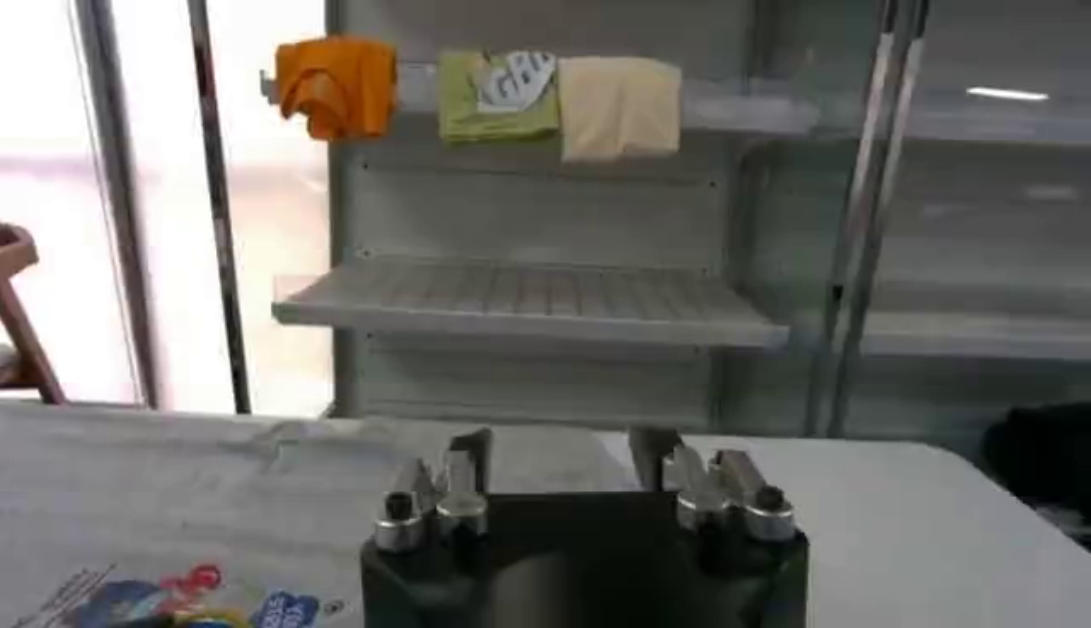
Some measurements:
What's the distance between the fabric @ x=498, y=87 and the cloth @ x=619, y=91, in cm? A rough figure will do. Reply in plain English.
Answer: The fabric @ x=498, y=87 and the cloth @ x=619, y=91 are 19 cm apart.
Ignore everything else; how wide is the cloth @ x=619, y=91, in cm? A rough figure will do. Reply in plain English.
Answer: The real-world width of the cloth @ x=619, y=91 is close to 19 cm.
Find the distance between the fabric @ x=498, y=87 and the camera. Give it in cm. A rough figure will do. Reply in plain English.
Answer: From the viewpoint of this photo, the fabric @ x=498, y=87 is 88 cm away.
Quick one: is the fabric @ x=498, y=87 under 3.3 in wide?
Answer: no
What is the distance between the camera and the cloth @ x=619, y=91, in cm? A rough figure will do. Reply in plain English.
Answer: From the lens, the cloth @ x=619, y=91 is about 88 cm away.
